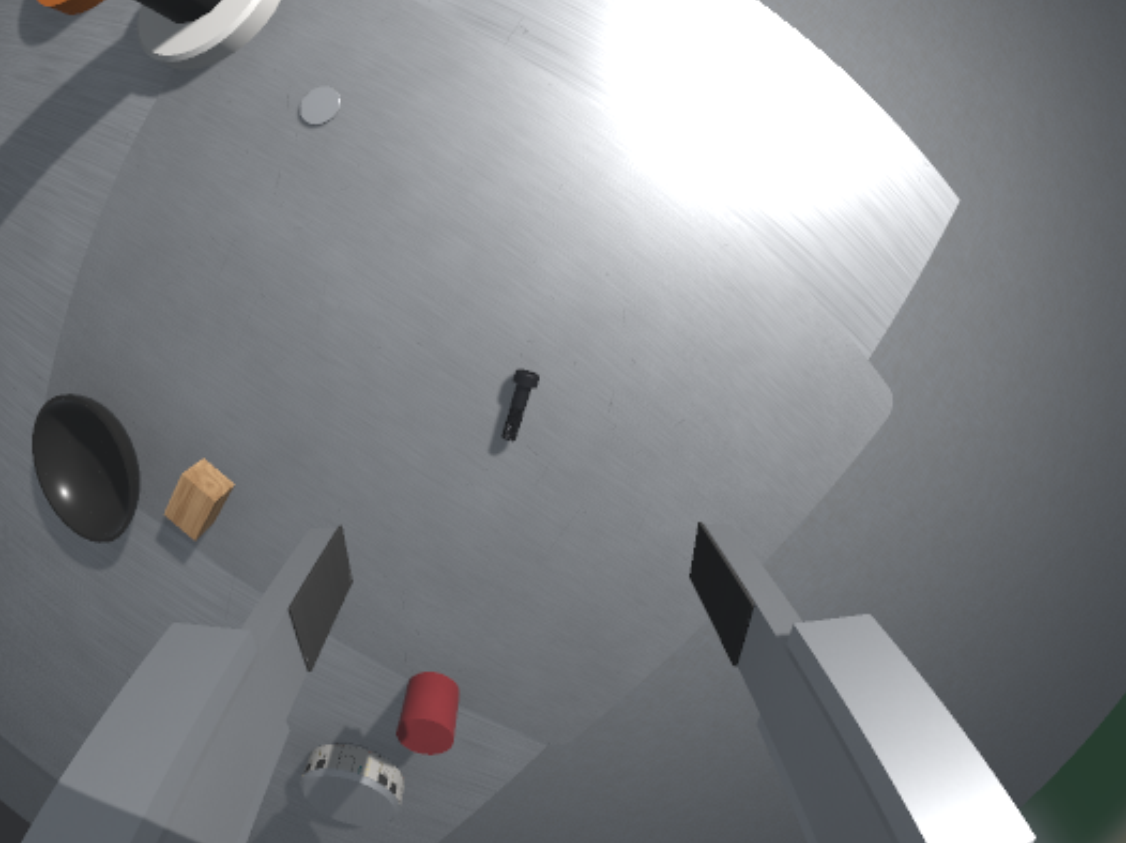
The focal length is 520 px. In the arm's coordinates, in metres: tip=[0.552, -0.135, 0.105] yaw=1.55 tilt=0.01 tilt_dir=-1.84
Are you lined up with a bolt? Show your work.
Bolt: pixel (519, 401)
Spot straight below the gripper: (520, 411)
Offset right in the picture ≈ -0.001 m
Offset up in the picture ≈ 0.006 m
Picture right, in the arm's axes = (cos(yaw), sin(yaw)) = (cos(1.55), sin(1.55)) = (0.021, 1.000)
Picture up, in the arm's axes = (-sin(yaw), cos(yaw)) = (-1.000, 0.021)
Move = offset right × picture right + offset up × picture up = -0.001 × (0.021, 1.000) + 0.006 × (-1.000, 0.021) = (-0.006, -0.001) m
Target = tip + move = (0.552, -0.135) + (-0.006, -0.001) = (0.546, -0.136) m
Length of the move = √((-0.006)² + (-0.001)²) = 0.006 m
Lined up (within 0.02 m)? 0.006 < 0.02, so yes
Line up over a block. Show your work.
Block: pixel (198, 499)
Spot straight below the gripper: (520, 411)
Offset right in the picture ≈ -0.182 m
Offset up in the picture ≈ -0.039 m
Picture right, in the arm's axes = (cos(yaw), sin(yaw)) = (cos(1.55), sin(1.55)) = (0.021, 1.000)
Picture up, in the arm's axes = (-sin(yaw), cos(yaw)) = (-1.000, 0.021)
Move = offset right × picture right + offset up × picture up = -0.182 × (0.021, 1.000) + (-0.039) × (-1.000, 0.021) = (0.035, -0.183) m
Target = tip + move = (0.552, -0.135) + (0.035, -0.183) = (0.587, -0.318) m
Length of the move = √(0.035² + (-0.183)²) = 0.186 m
Already lined up (within 0.02 m)? 0.186 ≥ 0.02, so no
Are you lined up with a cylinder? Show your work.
Cylinder: pixel (429, 713)
Spot straight below the gripper: (520, 411)
Offset right in the picture ≈ -0.058 m
Offset up in the picture ≈ -0.178 m
Picture right, in the arm's axes = (cos(yaw), sin(yaw)) = (cos(1.55), sin(1.55)) = (0.021, 1.000)
Picture up, in the arm's axes = (-sin(yaw), cos(yaw)) = (-1.000, 0.021)
Move = offset right × picture right + offset up × picture up = -0.058 × (0.021, 1.000) + (-0.178) × (-1.000, 0.021) = (0.177, -0.062) m
Target = tip + move = (0.552, -0.135) + (0.177, -0.062) = (0.729, -0.197) m
Length of the move = √(0.177² + (-0.062)²) = 0.188 m
Lined up (within 0.02 m)? 0.188 ≥ 0.02, so no
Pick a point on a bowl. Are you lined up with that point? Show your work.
Bowl: pixel (86, 467)
Spot straight below the gripper: (520, 411)
Offset right in the picture ≈ -0.297 m
Offset up in the picture ≈ -0.024 m
Picture right, in the arm's axes = (cos(yaw), sin(yaw)) = (cos(1.55), sin(1.55)) = (0.021, 1.000)
Picture up, in the arm's axes = (-sin(yaw), cos(yaw)) = (-1.000, 0.021)
Move = offset right × picture right + offset up × picture up = -0.297 × (0.021, 1.000) + (-0.024) × (-1.000, 0.021) = (0.018, -0.298) m
Target = tip + move = (0.552, -0.135) + (0.018, -0.298) = (0.570, -0.433) m
Length of the move = √(0.018² + (-0.298)²) = 0.299 m
Lined up (within 0.02 m)? 0.299 ≥ 0.02, so no
